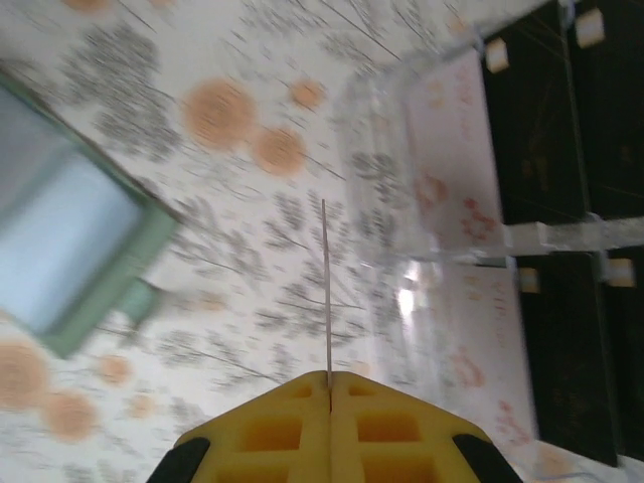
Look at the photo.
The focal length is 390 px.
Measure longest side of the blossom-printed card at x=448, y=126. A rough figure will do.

roughly 84 millimeters

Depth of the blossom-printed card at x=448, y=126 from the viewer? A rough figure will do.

roughly 182 millimeters

